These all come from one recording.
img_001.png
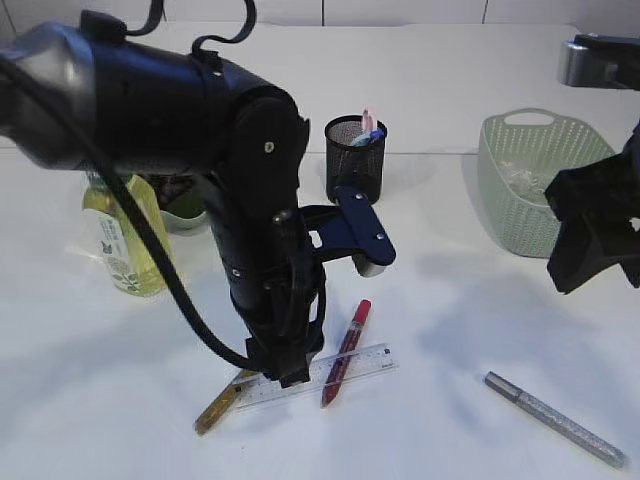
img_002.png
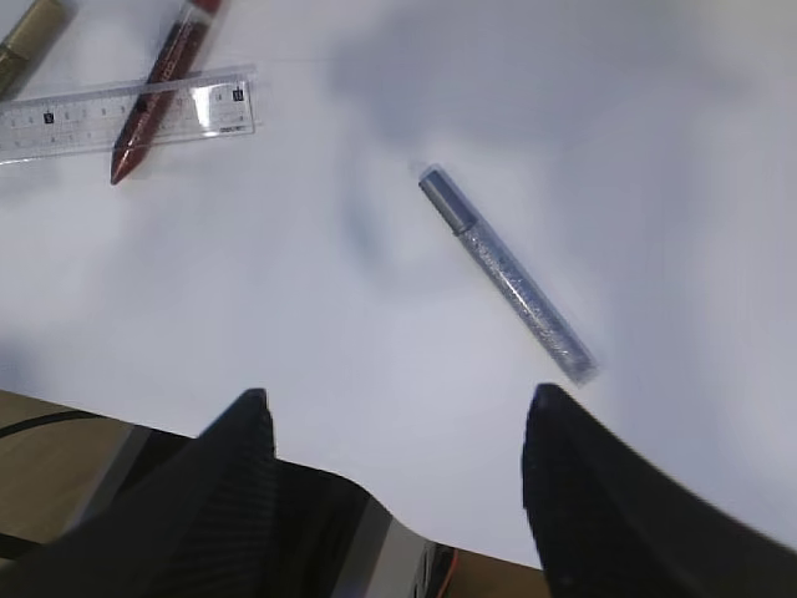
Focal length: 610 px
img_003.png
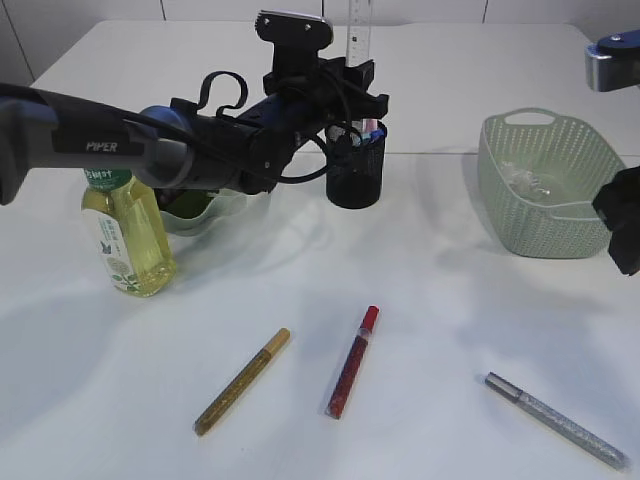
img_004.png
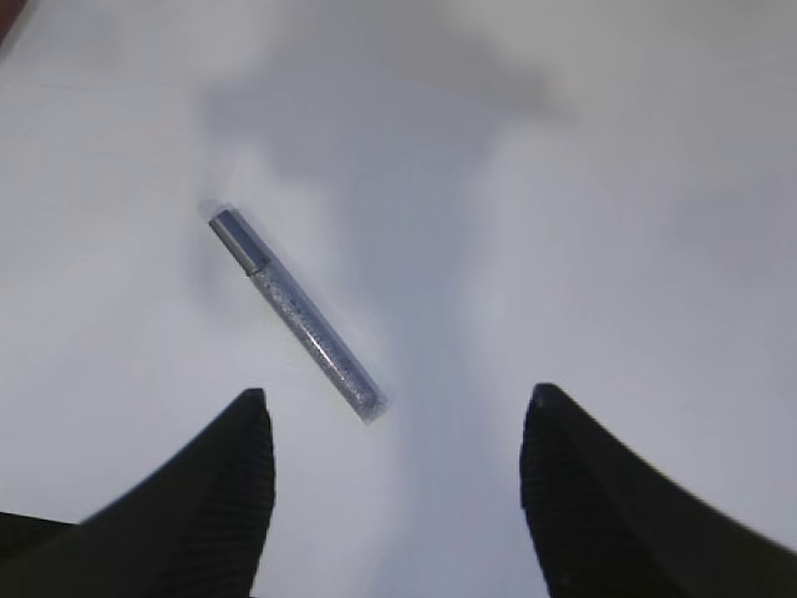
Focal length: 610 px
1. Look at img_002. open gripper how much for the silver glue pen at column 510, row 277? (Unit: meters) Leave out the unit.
0.018
